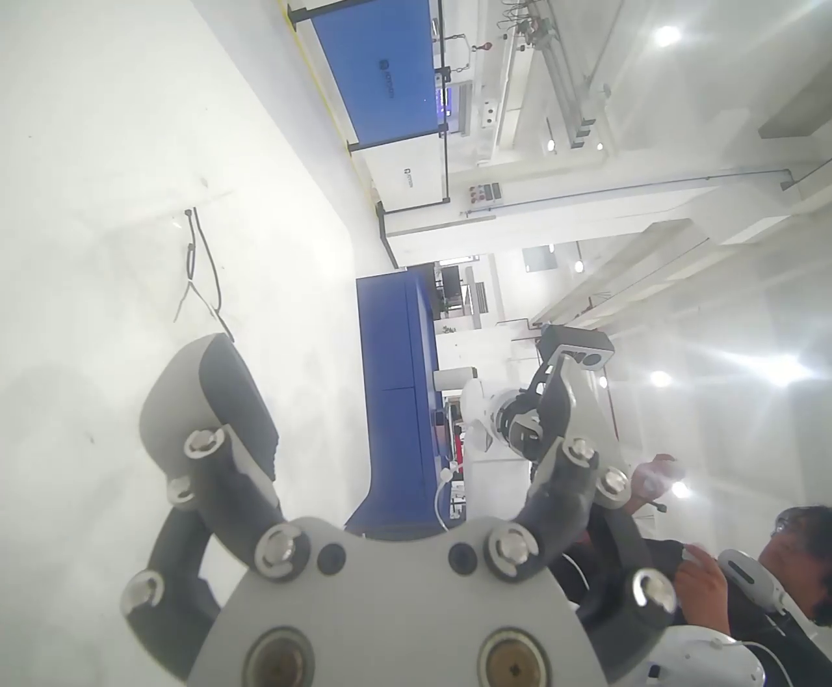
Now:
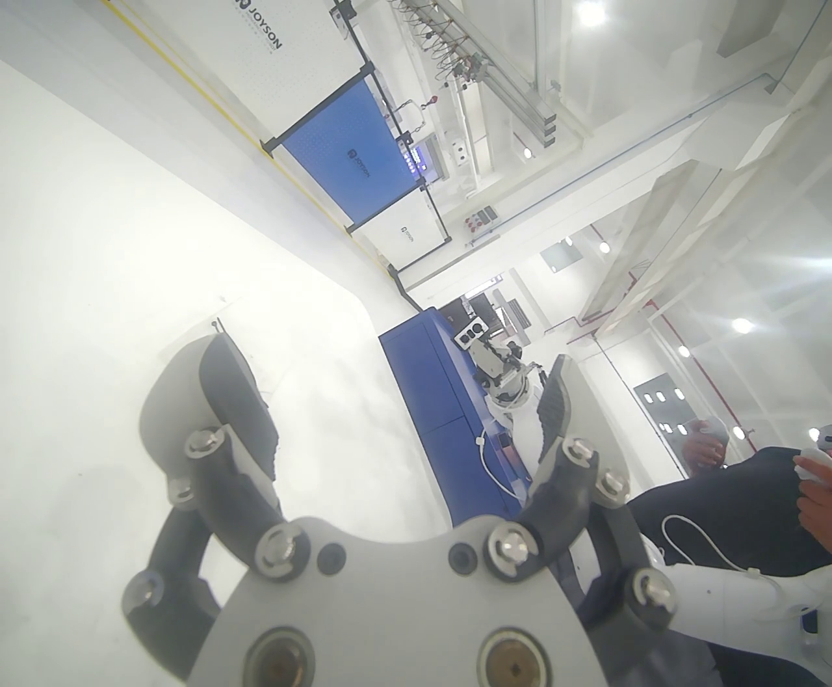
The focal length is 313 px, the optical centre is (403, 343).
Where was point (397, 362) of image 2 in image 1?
[367, 312]
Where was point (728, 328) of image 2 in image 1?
[647, 377]
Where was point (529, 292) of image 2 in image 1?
[498, 281]
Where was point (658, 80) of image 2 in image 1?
[696, 131]
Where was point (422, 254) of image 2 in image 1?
[416, 204]
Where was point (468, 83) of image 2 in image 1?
[527, 46]
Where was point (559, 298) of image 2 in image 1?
[521, 297]
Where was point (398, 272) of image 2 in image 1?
[385, 213]
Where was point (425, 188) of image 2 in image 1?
[443, 137]
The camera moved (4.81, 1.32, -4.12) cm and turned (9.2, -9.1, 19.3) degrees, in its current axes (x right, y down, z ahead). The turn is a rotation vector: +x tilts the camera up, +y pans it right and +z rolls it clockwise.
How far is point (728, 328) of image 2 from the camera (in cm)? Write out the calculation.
Match in image 1: (647, 377)
Lens distortion: too large to triangulate
Depth by eye ≈ 473.4 cm
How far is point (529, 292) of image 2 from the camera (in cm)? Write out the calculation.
Match in image 1: (498, 281)
Lens distortion: small
Corrected for the turn = (498, 281) rotated by (-9.2, 9.1, -19.3) degrees = (532, 292)
Disparity in x = 532 − 529 = 3 px, too small to triangulate
Depth by eye ≈ 691.3 cm
